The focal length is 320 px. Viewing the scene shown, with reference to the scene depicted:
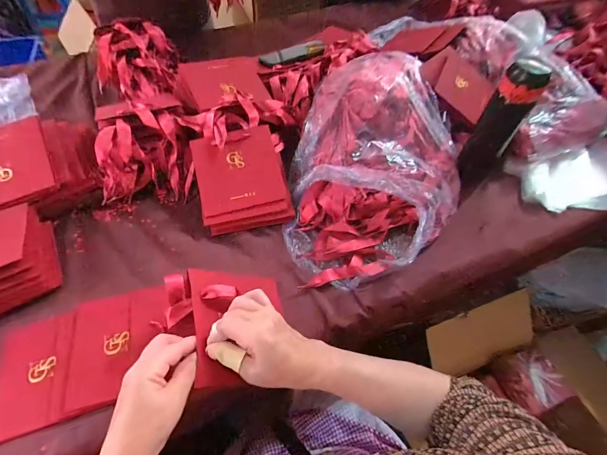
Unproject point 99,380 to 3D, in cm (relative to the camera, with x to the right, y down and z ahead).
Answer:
(-26.0, 19.4, 40.3)

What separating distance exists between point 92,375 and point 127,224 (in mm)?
247

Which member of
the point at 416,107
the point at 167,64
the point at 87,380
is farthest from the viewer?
the point at 167,64

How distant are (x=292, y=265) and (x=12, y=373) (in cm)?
39.4

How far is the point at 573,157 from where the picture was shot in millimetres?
688

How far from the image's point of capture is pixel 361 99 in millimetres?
552

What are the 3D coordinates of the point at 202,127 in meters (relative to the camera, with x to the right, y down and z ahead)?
(-0.179, -0.177, 0.560)

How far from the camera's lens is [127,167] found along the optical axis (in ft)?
1.810

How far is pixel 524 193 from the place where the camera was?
60.4cm

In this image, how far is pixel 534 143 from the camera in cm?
61.5

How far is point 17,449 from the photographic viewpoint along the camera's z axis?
37.3 centimetres

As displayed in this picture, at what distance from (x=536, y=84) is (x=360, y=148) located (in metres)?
0.267

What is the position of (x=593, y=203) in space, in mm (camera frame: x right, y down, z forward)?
(589, -49, 643)

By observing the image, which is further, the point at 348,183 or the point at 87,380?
the point at 348,183

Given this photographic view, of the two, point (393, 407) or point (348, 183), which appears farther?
point (348, 183)

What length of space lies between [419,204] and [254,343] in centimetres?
31.6

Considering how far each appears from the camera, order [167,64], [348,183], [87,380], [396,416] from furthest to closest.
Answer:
[167,64] → [348,183] → [87,380] → [396,416]

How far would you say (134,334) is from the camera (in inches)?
17.08

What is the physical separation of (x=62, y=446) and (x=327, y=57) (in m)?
0.796

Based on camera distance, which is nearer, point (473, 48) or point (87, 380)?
point (87, 380)

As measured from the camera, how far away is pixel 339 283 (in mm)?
479

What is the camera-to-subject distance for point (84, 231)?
0.545m

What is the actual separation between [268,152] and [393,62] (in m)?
0.304
